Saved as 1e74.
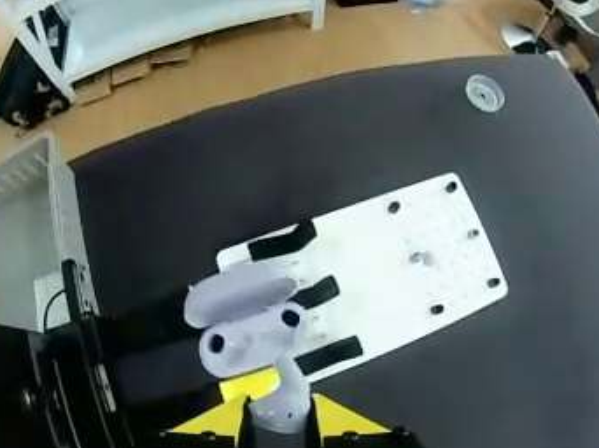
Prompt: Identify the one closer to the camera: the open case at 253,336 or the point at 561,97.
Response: The open case at 253,336

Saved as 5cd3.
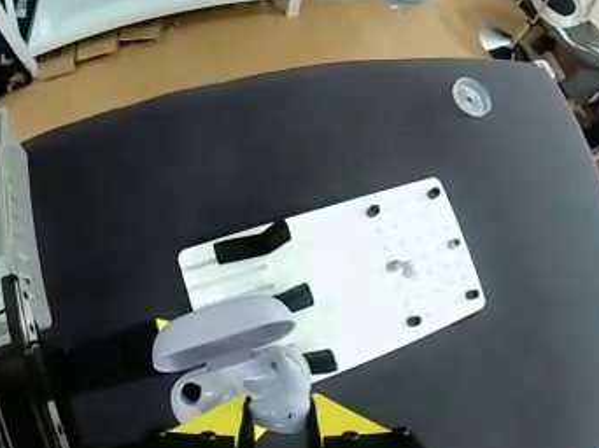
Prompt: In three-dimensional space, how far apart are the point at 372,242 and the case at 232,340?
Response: 279 millimeters

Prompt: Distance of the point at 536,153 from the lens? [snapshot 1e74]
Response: 450 millimeters

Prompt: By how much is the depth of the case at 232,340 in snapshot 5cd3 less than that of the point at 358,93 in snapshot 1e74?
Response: 356 millimeters

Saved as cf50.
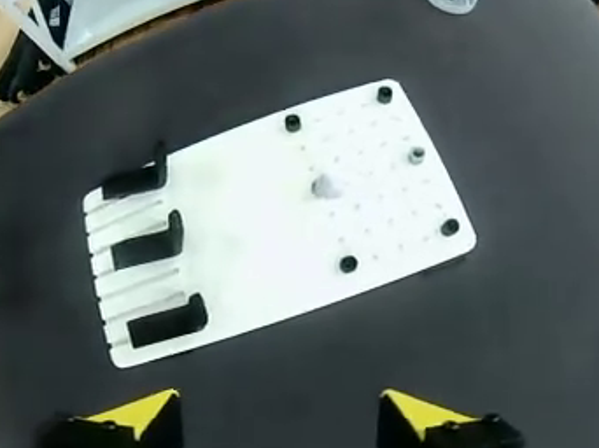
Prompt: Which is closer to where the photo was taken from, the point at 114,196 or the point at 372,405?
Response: The point at 372,405

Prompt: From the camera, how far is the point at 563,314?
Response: 237 millimeters

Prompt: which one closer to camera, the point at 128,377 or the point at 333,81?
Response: The point at 128,377

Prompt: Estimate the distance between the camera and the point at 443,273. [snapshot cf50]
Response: 256 millimeters

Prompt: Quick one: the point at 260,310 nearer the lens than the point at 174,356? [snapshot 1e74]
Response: Yes

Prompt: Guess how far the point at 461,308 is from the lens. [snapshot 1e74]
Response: 371 millimeters

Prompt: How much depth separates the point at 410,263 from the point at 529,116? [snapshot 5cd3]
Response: 146 millimeters

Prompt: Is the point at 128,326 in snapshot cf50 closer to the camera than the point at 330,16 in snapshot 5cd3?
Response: Yes

